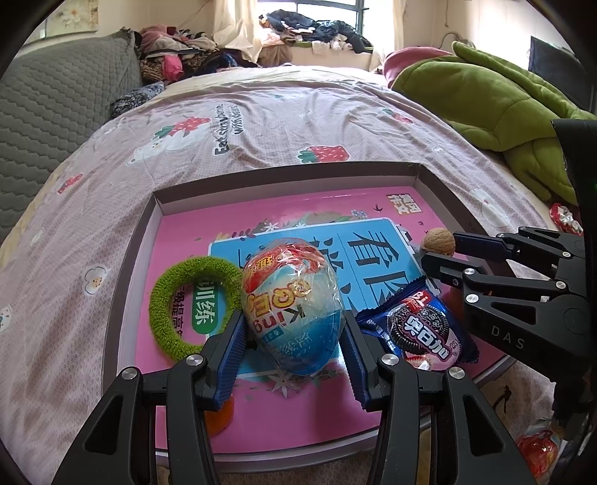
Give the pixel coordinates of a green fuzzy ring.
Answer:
(194, 305)

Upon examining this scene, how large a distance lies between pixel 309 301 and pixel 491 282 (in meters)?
0.100

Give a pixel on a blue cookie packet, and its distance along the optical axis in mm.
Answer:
(421, 328), 112 mm

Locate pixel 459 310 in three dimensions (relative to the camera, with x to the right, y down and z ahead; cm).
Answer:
(11.5, 3.8, 12.8)

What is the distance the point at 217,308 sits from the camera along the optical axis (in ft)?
0.493

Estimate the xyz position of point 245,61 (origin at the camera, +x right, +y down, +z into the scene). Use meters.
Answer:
(-0.429, -1.684, 1.430)

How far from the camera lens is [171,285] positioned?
0.458 feet

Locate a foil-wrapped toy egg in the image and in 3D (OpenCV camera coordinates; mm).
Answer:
[291,305], at (-1, 21, 98)

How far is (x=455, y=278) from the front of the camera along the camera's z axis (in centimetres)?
12.1

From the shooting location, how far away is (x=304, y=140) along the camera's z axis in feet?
1.019

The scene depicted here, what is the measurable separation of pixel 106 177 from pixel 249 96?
1.217 ft

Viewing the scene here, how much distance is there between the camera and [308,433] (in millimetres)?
99

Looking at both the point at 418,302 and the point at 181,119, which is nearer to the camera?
the point at 418,302

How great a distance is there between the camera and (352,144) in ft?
1.008

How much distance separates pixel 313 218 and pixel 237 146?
17.6 centimetres

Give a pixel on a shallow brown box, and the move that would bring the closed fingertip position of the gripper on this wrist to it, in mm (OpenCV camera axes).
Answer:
(283, 175), offset (-11, -114, 86)

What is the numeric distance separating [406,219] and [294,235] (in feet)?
0.365

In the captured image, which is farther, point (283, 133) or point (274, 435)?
point (283, 133)

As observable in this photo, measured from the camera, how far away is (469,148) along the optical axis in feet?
1.033

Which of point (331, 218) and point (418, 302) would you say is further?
point (331, 218)

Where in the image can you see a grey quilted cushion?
[56, 111]

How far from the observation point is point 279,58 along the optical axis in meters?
1.726

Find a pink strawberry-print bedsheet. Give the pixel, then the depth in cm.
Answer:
(261, 130), 32.9 cm
